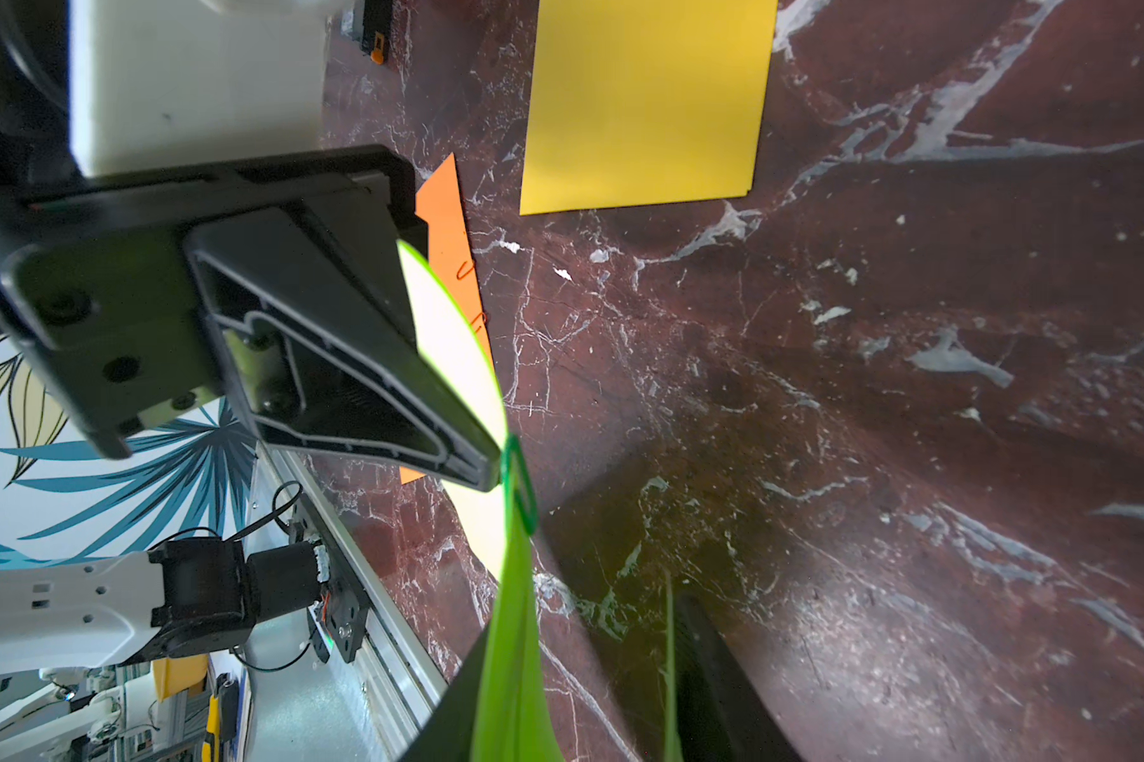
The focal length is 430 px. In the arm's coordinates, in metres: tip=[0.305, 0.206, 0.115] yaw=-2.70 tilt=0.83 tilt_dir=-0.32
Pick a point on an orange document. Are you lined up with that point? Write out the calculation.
Orange document: at (450, 218)
Spot straight below the gripper: (753, 522)
Gap right in the picture ≈ -0.219 m
Gap up in the picture ≈ 0.175 m
Picture right, in the arm's axes = (cos(yaw), sin(yaw)) = (cos(-2.70), sin(-2.70)) = (-0.904, -0.427)
Picture up, in the arm's axes = (-sin(yaw), cos(yaw)) = (0.427, -0.904)
Move = gap right × picture right + gap up × picture up = -0.219 × (-0.904, -0.427) + 0.175 × (0.427, -0.904) = (0.273, -0.065) m
Goal = tip + move = (0.305, 0.206) + (0.273, -0.065) = (0.578, 0.141) m
Distance to move = √(0.273² + (-0.065)²) = 0.281 m
Lined up (within 0.02 m)? 0.281 ≥ 0.02, so no
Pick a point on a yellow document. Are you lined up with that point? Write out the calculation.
Yellow document: at (644, 100)
Spot straight below the gripper: (753, 522)
Gap right in the picture ≈ -0.048 m
Gap up in the picture ≈ 0.187 m
Picture right, in the arm's axes = (cos(yaw), sin(yaw)) = (cos(-2.70), sin(-2.70)) = (-0.904, -0.427)
Picture up, in the arm's axes = (-sin(yaw), cos(yaw)) = (0.427, -0.904)
Move = gap right × picture right + gap up × picture up = -0.048 × (-0.904, -0.427) + 0.187 × (0.427, -0.904) = (0.123, -0.149) m
Goal = tip + move = (0.305, 0.206) + (0.123, -0.149) = (0.428, 0.057) m
Distance to move = √(0.123² + (-0.149)²) = 0.193 m
Lined up (within 0.02 m)? 0.193 ≥ 0.02, so no
